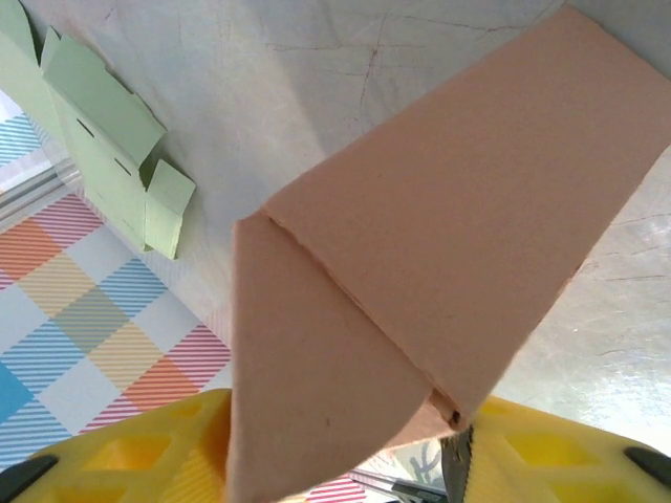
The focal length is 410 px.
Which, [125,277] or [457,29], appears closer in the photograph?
[457,29]

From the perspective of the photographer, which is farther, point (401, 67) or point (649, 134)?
point (401, 67)

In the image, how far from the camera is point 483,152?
0.084 m

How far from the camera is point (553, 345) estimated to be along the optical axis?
0.185 meters

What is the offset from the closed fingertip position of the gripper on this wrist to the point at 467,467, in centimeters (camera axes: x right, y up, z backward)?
(2.3, -0.4, 1.9)

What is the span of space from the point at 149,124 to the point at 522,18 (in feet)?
0.878

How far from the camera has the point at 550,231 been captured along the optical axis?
0.078 m

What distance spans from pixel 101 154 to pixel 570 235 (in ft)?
1.294

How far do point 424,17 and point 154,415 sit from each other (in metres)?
0.132

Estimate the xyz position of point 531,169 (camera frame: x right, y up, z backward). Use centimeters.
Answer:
(4.1, 1.7, -8.3)

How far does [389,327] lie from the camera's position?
0.070 m

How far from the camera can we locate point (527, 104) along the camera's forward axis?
0.296 ft

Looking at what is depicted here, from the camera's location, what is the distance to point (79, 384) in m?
0.665

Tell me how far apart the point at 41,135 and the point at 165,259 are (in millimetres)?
273

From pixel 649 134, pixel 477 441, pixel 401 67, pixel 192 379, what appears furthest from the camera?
pixel 192 379

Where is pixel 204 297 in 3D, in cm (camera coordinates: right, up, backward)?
(-17.4, -6.1, -56.9)

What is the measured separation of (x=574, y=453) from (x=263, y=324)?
55 millimetres

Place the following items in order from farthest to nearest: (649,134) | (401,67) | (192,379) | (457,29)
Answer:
(192,379), (401,67), (457,29), (649,134)

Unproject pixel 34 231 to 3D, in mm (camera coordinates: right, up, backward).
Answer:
(-532, 39, -731)

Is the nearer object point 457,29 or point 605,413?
point 457,29

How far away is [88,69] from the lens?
0.971ft

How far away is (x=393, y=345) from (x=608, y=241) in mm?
108

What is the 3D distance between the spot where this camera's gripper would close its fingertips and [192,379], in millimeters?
700

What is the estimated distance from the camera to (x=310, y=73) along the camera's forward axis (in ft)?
0.573

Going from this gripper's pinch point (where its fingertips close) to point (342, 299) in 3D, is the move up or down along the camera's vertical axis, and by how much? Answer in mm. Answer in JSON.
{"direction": "up", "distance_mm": 27}

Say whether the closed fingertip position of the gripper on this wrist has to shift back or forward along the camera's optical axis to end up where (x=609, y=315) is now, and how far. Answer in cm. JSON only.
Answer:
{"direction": "forward", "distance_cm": 6.2}

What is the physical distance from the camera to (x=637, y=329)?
5.93 inches
